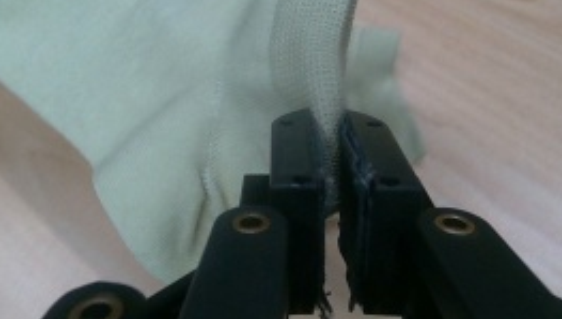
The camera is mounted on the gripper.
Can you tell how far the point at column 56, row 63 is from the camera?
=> It's roughly 14.7 centimeters from the lens.
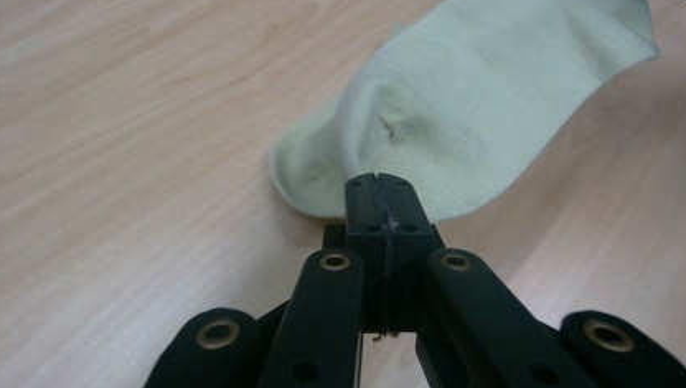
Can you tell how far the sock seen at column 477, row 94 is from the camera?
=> It's roughly 14.4 centimeters from the lens.
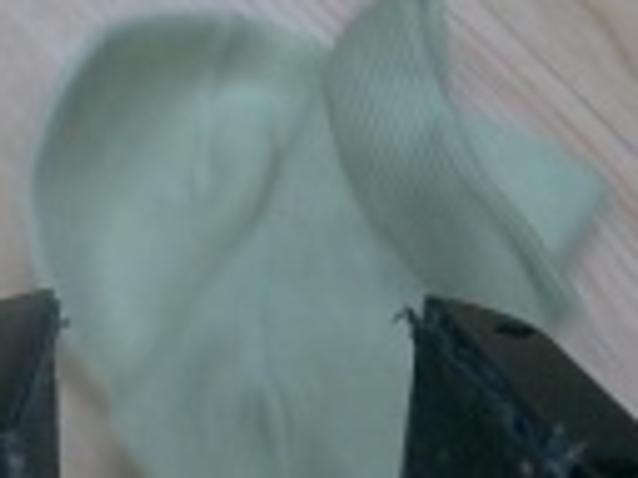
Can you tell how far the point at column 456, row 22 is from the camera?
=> It's roughly 21.6 centimeters from the lens.
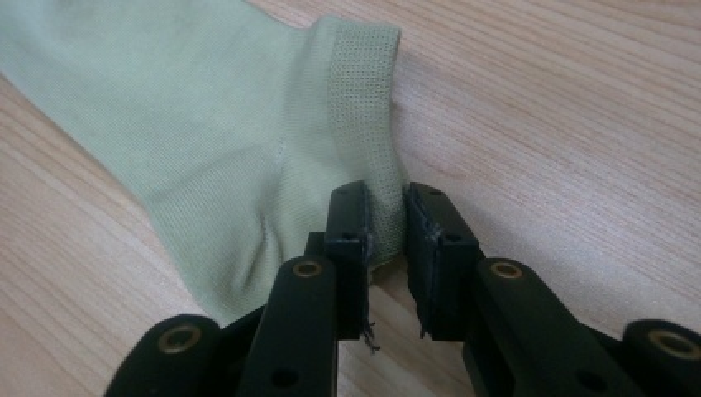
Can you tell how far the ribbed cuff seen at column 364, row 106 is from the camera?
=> It's roughly 9.3 centimeters from the lens.
